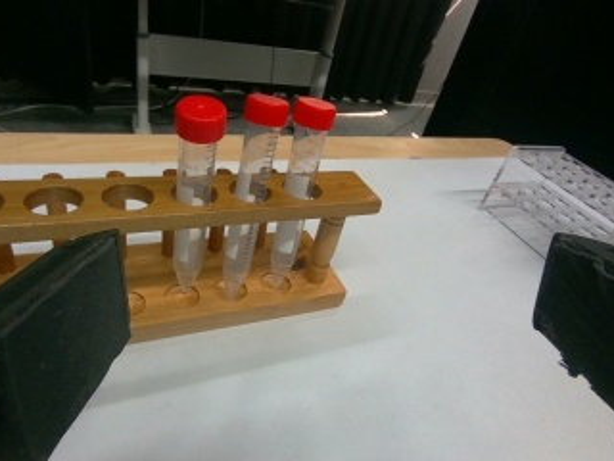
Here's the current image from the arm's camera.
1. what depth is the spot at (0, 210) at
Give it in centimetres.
~16.2 cm.
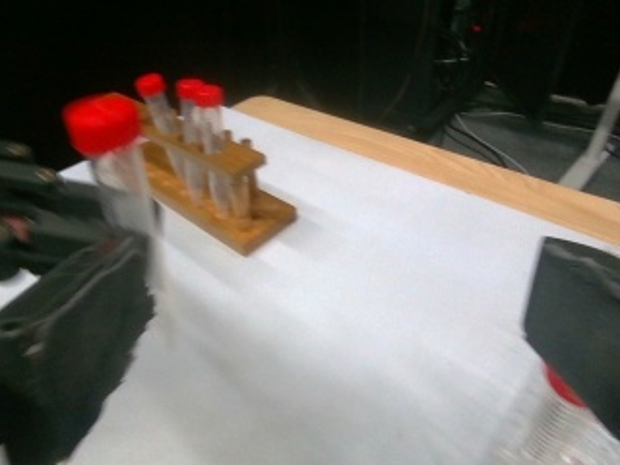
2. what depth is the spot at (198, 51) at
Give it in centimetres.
~133.8 cm.
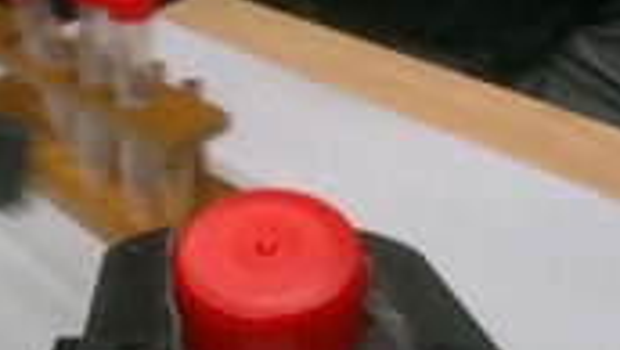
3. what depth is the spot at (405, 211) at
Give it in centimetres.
~41.7 cm.
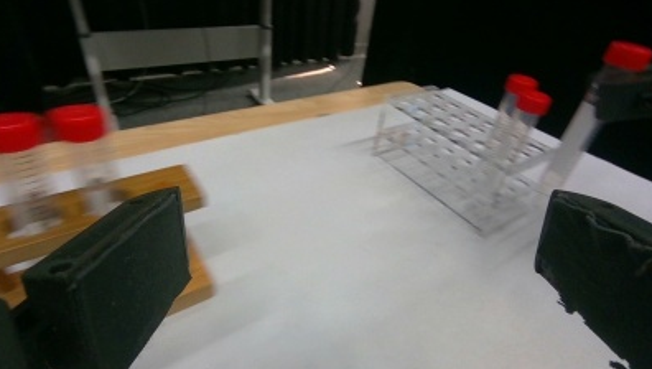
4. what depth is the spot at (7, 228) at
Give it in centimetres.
~16.0 cm.
